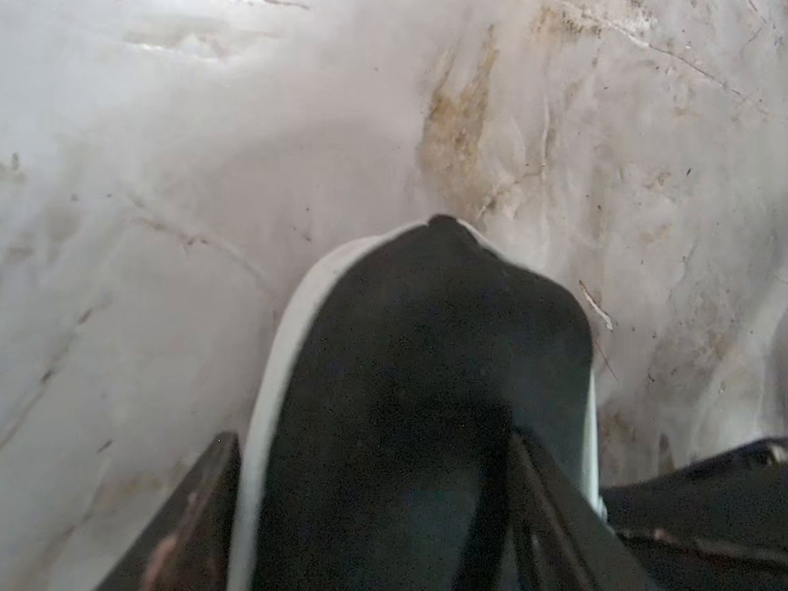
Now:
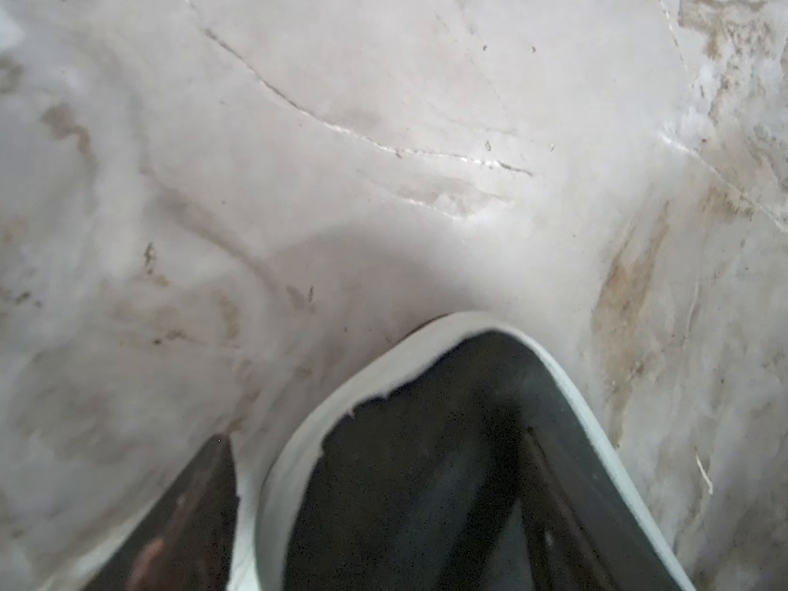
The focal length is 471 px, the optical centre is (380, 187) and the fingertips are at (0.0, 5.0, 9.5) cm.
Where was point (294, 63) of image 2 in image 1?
out of view
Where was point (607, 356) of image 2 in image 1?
[446, 194]
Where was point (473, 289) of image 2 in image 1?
[250, 138]
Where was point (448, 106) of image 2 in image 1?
out of view
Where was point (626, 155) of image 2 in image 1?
out of view
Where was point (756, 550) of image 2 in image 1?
[679, 382]
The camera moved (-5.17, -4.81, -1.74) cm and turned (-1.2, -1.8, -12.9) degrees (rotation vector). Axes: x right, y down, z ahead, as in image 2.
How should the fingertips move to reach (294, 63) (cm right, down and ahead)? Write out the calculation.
In image 1: out of view, so can't triangulate
Depth ~ 11.8 cm
Right of the camera ~ -2.1 cm
Down from the camera ~ -2.9 cm
Offset = (right, down, depth) - fingertips = (-2.1, -2.9, 11.8) - (0.0, 5.0, 9.5) = (-2.1, -7.9, 2.3) cm
Between the fingers? no
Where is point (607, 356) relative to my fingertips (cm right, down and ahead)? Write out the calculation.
In image 1: (446, 194)
Lens distortion: small
Without the rotation = (446, 194) rotated by (1.2, 1.8, 12.9) degrees = (459, 201)
Shift in y = 201 - 356 = -155 px
Pixels from centre = 201 - 187 = 14 px
Depth = (focal length * move down - pixels from centre * move ahead) / shift = (471 * (-4.81) - 14 * (-1.74)) / (-155) = (-2265.51 - (-24.36)) / (-155) = -2241.15 / (-155) = 14.5 cm
Right of the camera ~ 7.0 cm
Down from the camera ~ 4.9 cm
Offset = (right, down, depth) - fingertips = (7.0, 4.9, 14.5) - (0.0, 5.0, 9.5) = (7.0, -0.1, 5.0) cm
Between the fingers? no
